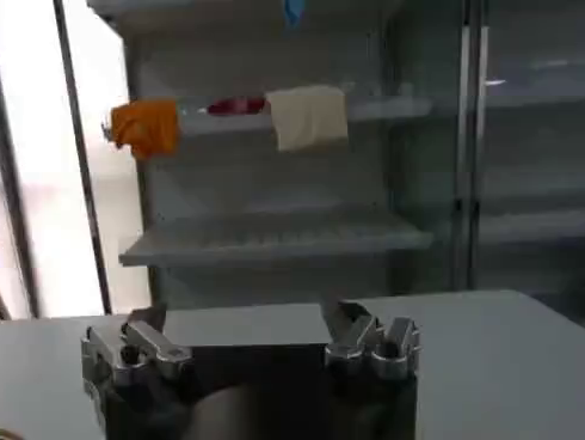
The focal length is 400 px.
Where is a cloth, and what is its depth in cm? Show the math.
Pixel: (308, 109)
Endpoints: (274, 122), (346, 111)
Size in the image = √((346 − 274)² + (122 − 111)²) = 73 px
True size ≈ 19.4 cm
Distance from the camera = focal length × true size ÷ size in the image = 400 × 19.4 ÷ 73 = 106.3 cm
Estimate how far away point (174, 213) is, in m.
1.524
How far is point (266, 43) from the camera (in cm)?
138.4
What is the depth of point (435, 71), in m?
1.065
